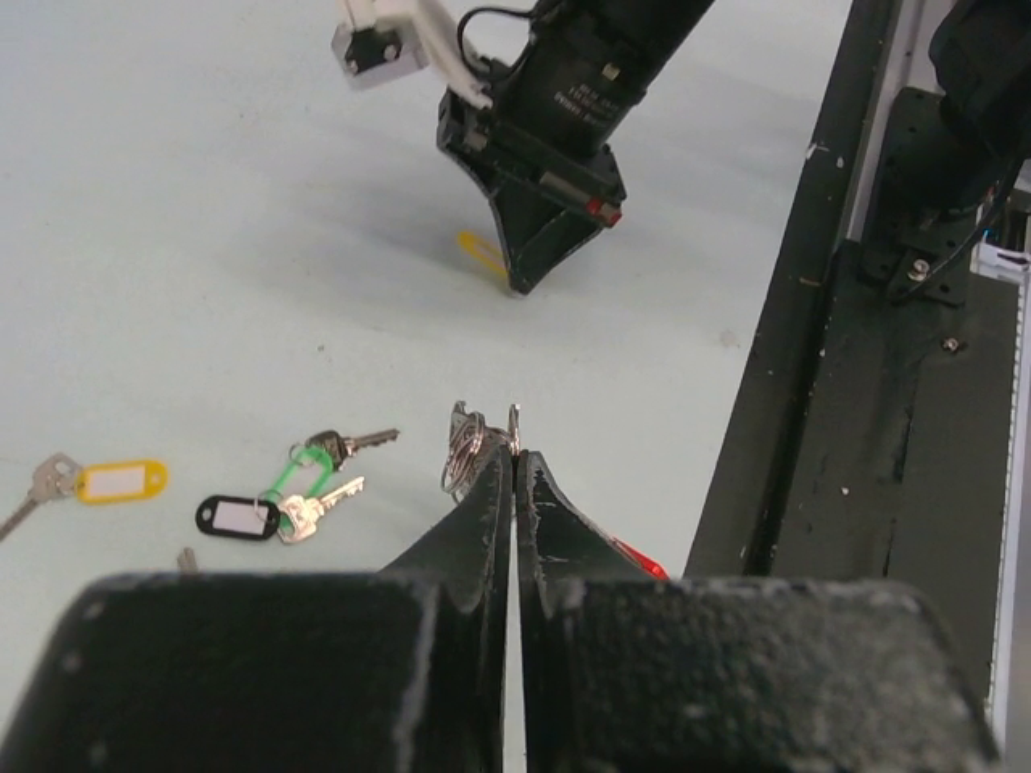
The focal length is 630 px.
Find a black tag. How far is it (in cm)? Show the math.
Pixel: (223, 516)
Edge pixels: (197, 512), (279, 523)
Apparent size = √((279 − 197)² + (523 − 512)²) = 83 px
Actual size ≈ 4.7 cm
Distance = focal length × actual size ÷ apparent size = 630 × 4.7 ÷ 83 = 35.7 cm
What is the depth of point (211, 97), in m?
0.476
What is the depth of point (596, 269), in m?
0.423
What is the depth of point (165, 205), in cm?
43.1
